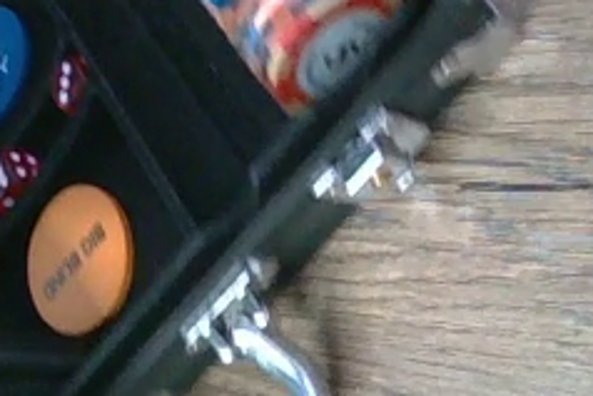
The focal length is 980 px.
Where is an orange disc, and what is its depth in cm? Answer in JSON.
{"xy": [83, 255], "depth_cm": 31.6}
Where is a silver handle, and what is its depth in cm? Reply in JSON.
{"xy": [242, 330], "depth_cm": 24.8}
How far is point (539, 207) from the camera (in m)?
0.228
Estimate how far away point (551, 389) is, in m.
0.218
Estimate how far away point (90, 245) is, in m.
0.314
